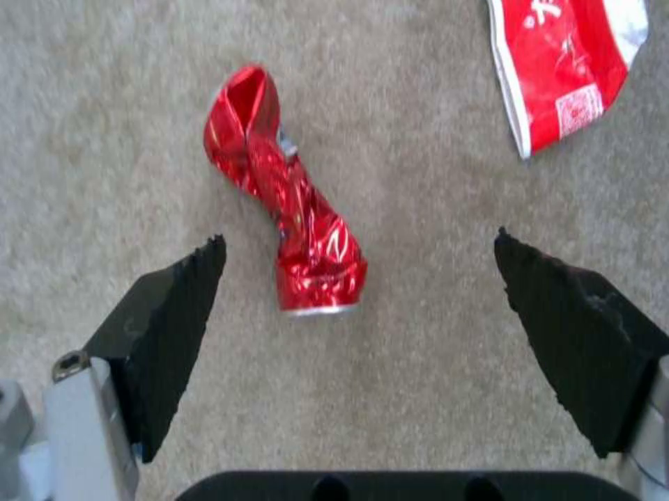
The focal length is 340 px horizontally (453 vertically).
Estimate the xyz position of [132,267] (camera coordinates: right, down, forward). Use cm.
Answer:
(-12.8, 0.7, 21.5)

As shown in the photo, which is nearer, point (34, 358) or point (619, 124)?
point (34, 358)

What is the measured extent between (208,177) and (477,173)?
0.708ft

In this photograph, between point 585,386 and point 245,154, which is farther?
point 245,154

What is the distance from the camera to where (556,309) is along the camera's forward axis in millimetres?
96

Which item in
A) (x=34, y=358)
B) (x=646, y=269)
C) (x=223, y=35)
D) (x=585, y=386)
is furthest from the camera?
(x=646, y=269)

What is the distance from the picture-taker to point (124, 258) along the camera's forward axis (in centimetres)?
21.4

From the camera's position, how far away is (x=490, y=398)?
27.2 centimetres

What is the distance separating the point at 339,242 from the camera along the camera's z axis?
0.201 metres

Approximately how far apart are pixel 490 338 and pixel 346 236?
15.4cm

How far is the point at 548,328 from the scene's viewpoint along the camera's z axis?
3.91 inches

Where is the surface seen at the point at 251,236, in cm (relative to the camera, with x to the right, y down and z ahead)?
(-5.8, -0.8, 23.5)

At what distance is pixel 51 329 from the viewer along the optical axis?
200 millimetres

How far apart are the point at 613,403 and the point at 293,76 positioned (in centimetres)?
23.5

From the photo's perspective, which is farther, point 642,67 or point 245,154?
point 642,67

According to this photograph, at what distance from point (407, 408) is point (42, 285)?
0.245m

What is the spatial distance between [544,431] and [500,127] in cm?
19.9

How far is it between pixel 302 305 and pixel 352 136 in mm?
116

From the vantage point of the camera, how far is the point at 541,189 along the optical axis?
0.306 m

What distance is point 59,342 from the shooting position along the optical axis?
20.0 cm

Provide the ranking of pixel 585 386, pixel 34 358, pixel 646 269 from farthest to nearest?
pixel 646 269
pixel 34 358
pixel 585 386

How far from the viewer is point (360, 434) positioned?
0.243 meters

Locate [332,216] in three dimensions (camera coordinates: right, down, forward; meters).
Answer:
(-0.002, -0.016, 0.202)
